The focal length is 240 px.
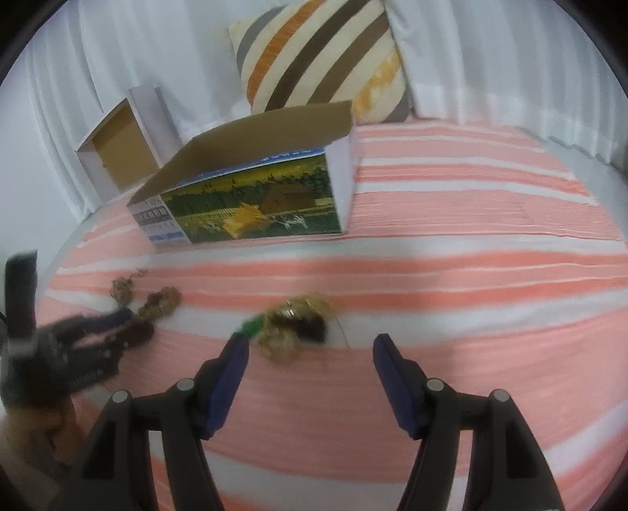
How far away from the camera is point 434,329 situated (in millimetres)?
138

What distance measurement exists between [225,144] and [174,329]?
317mm

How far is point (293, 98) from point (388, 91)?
0.209 meters

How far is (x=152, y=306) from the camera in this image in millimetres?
209

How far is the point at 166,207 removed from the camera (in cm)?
22.8

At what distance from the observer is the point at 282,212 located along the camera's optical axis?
211 millimetres

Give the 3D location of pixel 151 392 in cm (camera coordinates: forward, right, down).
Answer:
(14.7, -12.9, 10.0)

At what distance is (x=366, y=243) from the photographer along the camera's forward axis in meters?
0.204

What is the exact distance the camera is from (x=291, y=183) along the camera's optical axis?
18.5 cm

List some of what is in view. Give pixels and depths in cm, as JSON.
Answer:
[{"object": "green pendant", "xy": [252, 326], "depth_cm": 17.2}]

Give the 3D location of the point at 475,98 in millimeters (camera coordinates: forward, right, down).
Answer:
(354, 387, -402)

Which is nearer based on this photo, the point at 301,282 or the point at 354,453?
the point at 354,453

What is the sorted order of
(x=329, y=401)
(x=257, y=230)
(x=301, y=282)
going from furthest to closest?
(x=257, y=230) > (x=301, y=282) > (x=329, y=401)

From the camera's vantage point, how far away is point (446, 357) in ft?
0.403

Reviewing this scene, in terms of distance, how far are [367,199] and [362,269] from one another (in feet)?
0.331

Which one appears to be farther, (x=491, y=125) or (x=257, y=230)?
(x=491, y=125)

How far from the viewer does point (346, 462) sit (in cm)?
9.7

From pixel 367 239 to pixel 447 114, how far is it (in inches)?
18.48
